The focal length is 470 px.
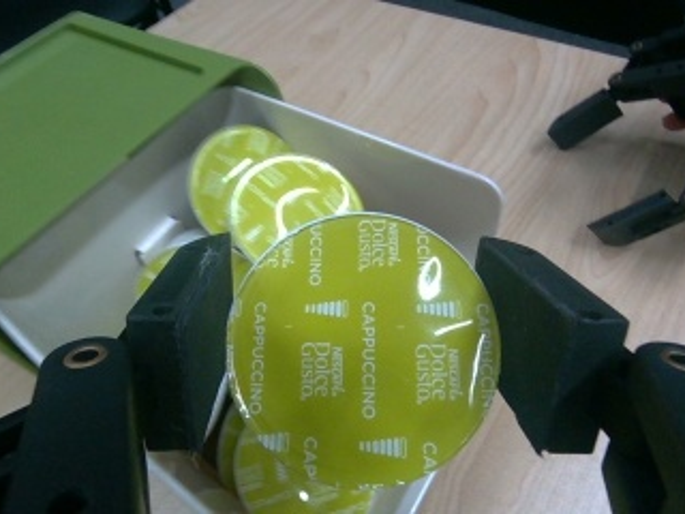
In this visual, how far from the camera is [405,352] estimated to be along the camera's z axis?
0.276ft

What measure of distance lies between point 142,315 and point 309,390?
0.032 metres

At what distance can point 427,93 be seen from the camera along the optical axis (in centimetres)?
37.7

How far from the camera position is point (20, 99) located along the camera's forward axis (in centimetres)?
19.9

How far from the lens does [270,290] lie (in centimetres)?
8.7

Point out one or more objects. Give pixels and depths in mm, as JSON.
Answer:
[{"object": "sleeve", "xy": [39, 140], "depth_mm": 179}, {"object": "tray", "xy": [435, 180], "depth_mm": 177}]

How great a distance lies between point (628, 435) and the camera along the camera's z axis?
0.071 m

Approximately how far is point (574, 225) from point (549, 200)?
0.024 metres

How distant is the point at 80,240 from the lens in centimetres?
17.4

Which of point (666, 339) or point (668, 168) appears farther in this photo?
point (668, 168)

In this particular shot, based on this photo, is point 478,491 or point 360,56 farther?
point 360,56

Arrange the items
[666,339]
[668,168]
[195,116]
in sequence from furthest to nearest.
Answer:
[668,168], [666,339], [195,116]

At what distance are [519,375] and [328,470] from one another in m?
0.039

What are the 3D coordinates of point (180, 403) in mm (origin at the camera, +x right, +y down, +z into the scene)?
(-26, 23, 72)

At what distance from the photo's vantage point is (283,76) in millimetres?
407

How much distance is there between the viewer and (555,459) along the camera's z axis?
0.216 m

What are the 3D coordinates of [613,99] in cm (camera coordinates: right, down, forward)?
(16.8, -9.8, 29.9)
